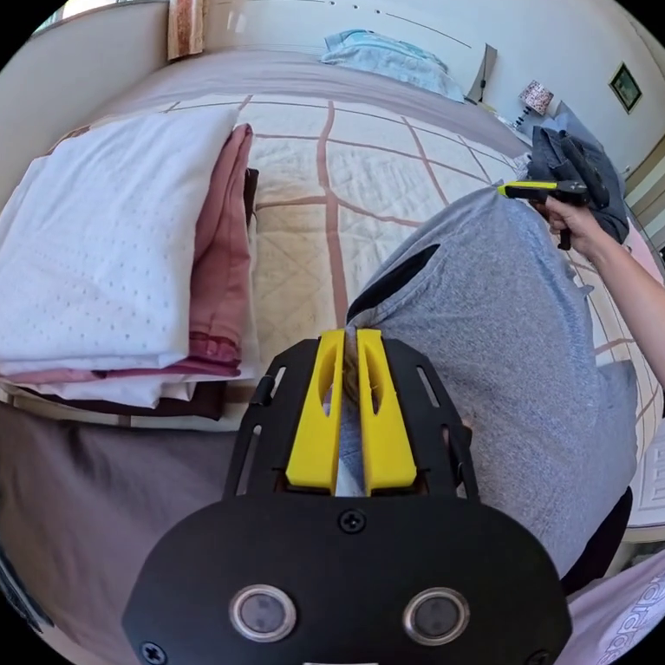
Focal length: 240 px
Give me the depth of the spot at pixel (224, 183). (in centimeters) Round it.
Maybe 14 centimeters.
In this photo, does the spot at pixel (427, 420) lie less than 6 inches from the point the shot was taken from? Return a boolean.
True
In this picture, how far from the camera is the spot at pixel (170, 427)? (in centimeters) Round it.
About 14 centimeters.
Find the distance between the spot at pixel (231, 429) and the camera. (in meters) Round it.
Estimated at 0.16 meters.
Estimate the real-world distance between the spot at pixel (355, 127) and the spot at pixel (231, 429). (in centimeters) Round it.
Around 55 centimeters, point to point.
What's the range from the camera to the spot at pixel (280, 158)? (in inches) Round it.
The depth is 12 inches.
